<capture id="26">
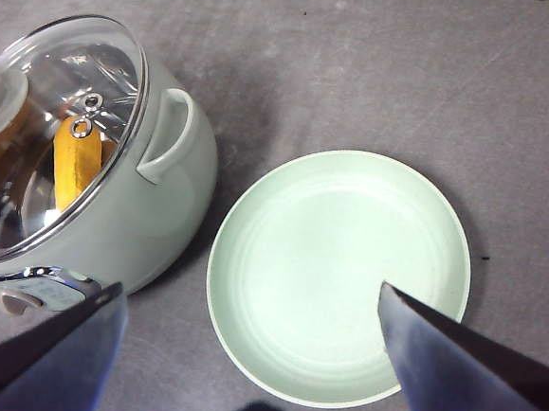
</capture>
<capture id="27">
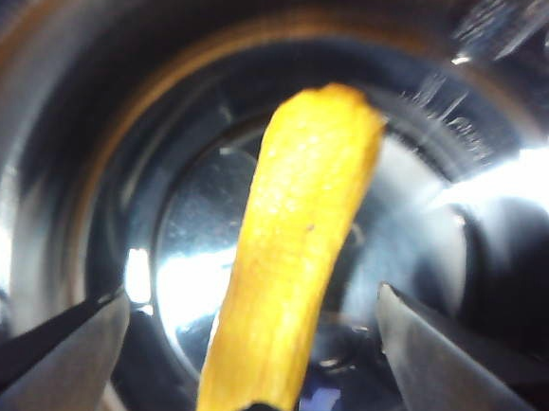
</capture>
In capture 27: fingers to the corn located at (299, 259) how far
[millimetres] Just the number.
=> 19
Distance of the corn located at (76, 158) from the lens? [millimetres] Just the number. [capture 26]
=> 378
